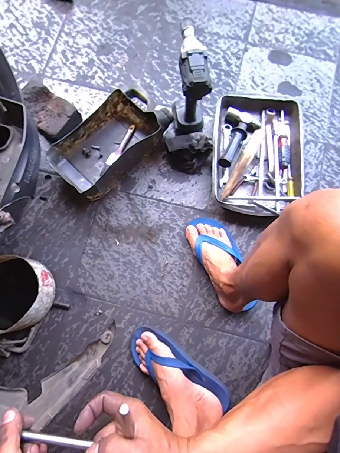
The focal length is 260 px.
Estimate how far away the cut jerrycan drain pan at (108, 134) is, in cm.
70.5
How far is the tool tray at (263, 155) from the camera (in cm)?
71.2
